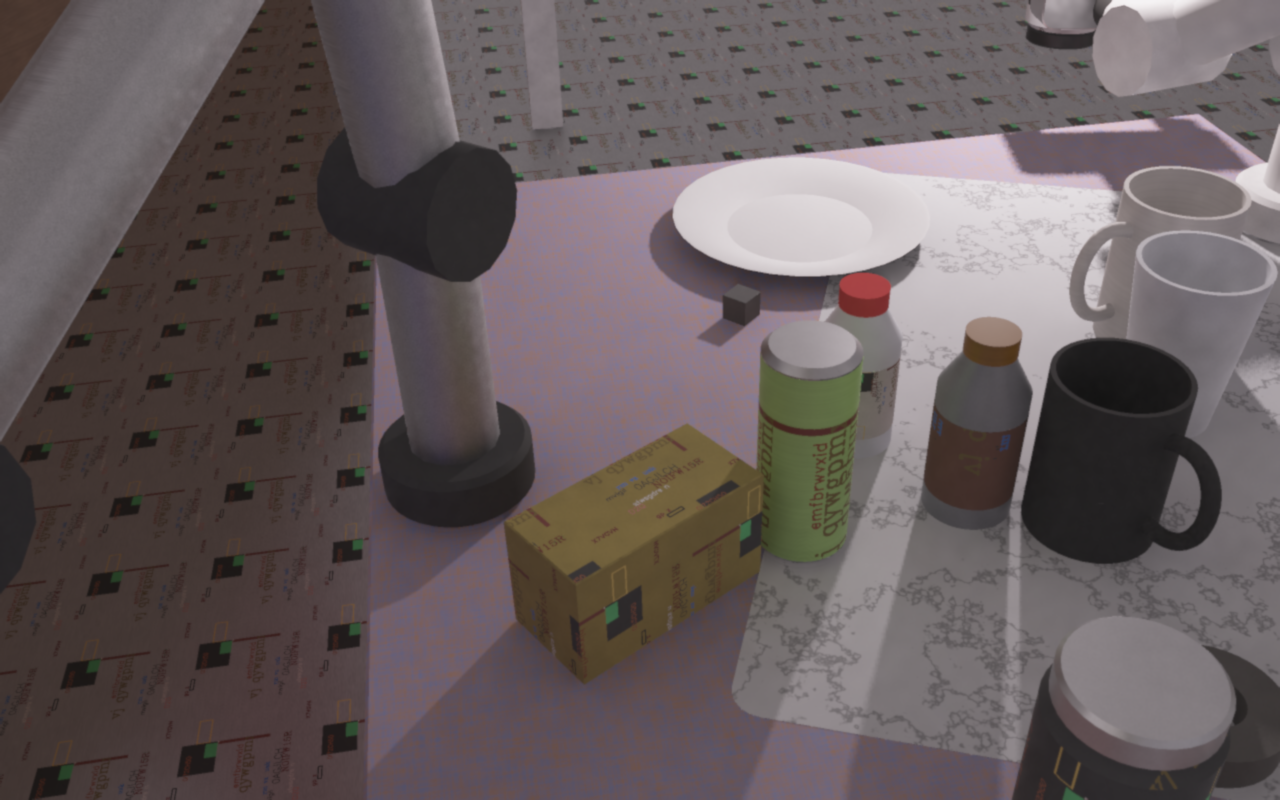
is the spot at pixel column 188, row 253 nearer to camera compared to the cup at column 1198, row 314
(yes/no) No
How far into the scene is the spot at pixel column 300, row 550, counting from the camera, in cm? 208.2 centimetres
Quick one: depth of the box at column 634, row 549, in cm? 59.3 centimetres
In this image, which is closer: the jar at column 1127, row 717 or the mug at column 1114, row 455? The jar
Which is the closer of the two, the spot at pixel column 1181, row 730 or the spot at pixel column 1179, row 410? The spot at pixel column 1181, row 730
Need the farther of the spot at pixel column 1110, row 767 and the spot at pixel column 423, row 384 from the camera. The spot at pixel column 423, row 384
